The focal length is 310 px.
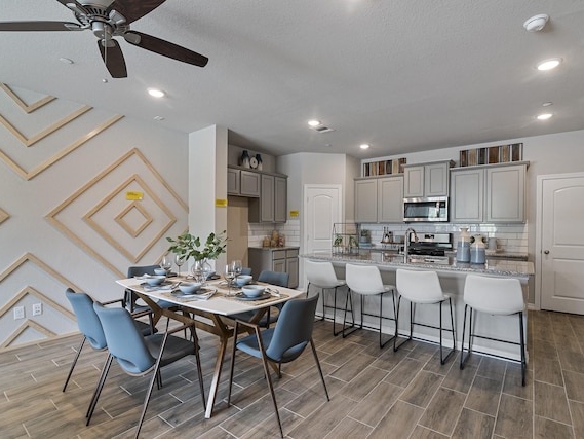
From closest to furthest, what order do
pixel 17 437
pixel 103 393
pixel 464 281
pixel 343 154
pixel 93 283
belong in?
pixel 17 437 → pixel 103 393 → pixel 464 281 → pixel 93 283 → pixel 343 154

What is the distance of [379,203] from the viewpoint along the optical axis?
19.9 feet

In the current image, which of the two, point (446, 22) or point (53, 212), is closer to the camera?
point (446, 22)

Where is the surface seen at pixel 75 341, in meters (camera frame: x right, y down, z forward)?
(-2.40, 1.35, 3.53)

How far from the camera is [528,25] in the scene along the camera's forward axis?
6.83ft

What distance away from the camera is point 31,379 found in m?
2.68

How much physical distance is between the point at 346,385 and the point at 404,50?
108 inches

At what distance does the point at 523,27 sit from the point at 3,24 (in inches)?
126

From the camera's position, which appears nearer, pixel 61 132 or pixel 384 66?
pixel 384 66

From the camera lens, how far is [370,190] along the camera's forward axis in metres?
6.17

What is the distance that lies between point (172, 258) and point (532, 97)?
4830 mm

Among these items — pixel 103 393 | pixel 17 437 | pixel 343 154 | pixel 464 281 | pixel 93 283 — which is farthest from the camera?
pixel 343 154

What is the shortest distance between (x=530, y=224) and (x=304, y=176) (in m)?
3.82

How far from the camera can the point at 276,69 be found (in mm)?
2832

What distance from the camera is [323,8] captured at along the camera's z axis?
201 centimetres

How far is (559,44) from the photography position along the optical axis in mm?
2314

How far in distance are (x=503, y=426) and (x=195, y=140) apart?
4.72m

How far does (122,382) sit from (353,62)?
3.31 meters

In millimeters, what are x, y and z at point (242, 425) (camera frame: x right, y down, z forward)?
(-322, 1351, 2068)

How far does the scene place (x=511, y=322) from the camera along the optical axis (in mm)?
2978

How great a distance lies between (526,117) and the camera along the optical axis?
391 cm

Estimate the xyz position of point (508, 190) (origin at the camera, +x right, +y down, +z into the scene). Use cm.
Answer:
(332, -44, 471)

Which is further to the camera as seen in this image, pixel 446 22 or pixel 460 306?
pixel 460 306
